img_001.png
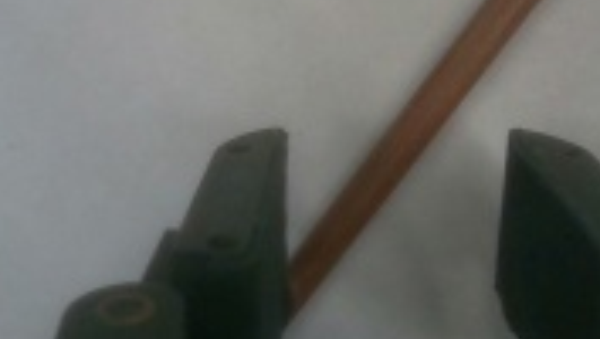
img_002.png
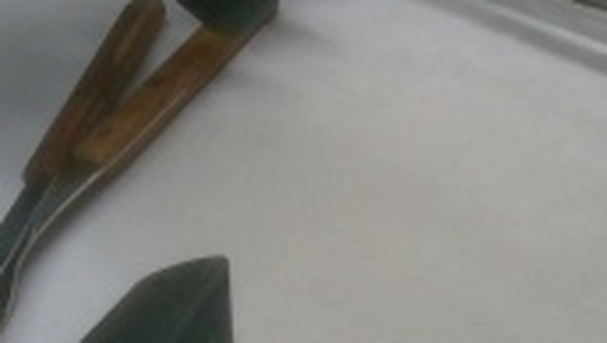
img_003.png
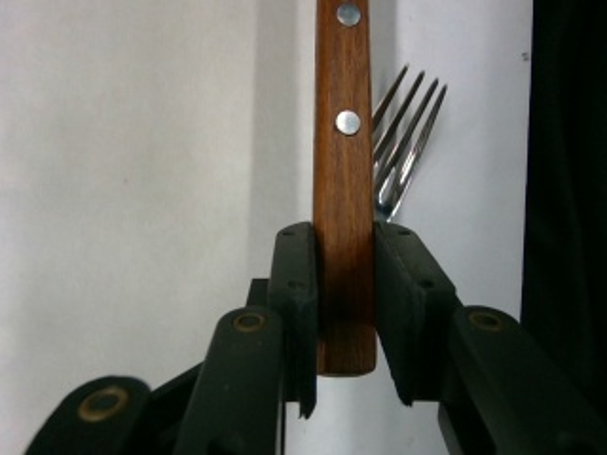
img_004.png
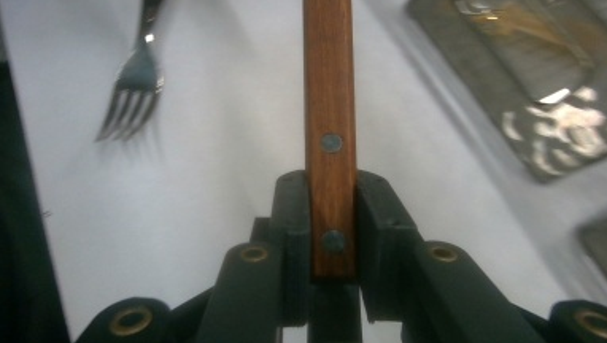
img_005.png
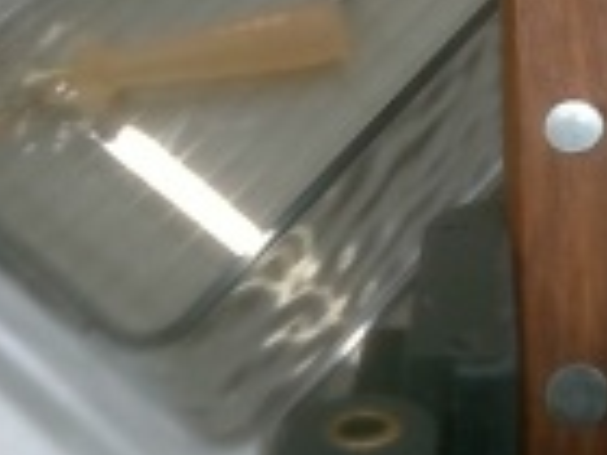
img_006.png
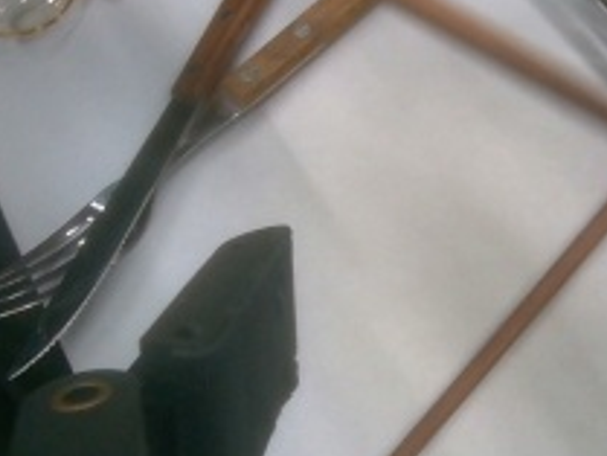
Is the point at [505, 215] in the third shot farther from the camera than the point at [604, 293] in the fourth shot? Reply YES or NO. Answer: NO
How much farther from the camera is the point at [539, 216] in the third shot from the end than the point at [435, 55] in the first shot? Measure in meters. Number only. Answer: 0.07
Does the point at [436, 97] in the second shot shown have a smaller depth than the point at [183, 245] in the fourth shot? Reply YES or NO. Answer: NO
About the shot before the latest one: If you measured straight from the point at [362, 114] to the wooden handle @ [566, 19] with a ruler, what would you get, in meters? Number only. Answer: 0.19
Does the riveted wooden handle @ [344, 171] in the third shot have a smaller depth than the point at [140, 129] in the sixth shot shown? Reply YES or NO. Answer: YES
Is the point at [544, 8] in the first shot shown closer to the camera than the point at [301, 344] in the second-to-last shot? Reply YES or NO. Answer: YES
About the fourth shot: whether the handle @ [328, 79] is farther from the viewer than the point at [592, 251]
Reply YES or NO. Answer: NO
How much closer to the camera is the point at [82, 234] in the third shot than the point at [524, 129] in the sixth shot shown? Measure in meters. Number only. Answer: 0.07
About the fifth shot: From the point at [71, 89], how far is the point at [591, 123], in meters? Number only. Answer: 0.22
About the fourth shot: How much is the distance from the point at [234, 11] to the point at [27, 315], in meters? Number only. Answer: 0.20
